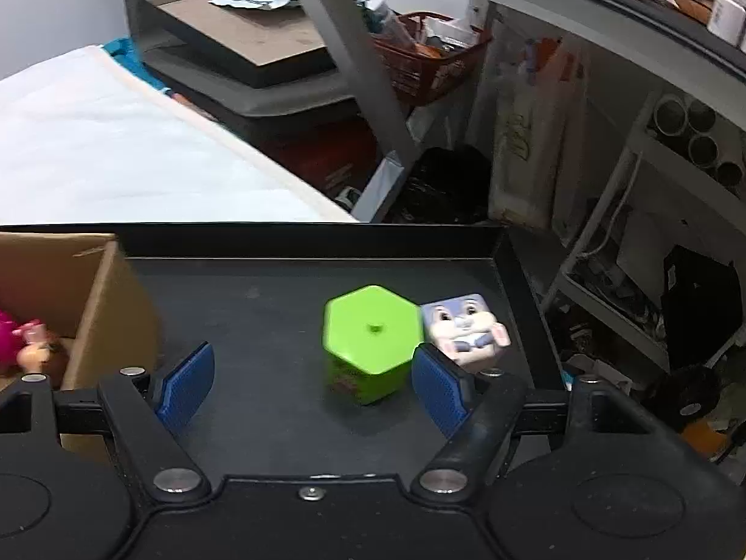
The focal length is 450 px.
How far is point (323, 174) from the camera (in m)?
0.748
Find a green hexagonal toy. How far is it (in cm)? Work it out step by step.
Pixel: (374, 329)
Edge pixels: (373, 285), (373, 402)
Apparent size = 402 − 285 = 117 px
True size ≈ 6.5 cm
Depth = focal length × true size / apparent size = 450 × 6.5 / 117 = 25.0 cm
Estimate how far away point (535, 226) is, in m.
0.571
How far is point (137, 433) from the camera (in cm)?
6.7
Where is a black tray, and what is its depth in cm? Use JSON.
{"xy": [245, 288], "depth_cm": 30.8}
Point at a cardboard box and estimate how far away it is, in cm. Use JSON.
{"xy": [73, 282], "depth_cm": 22.4}
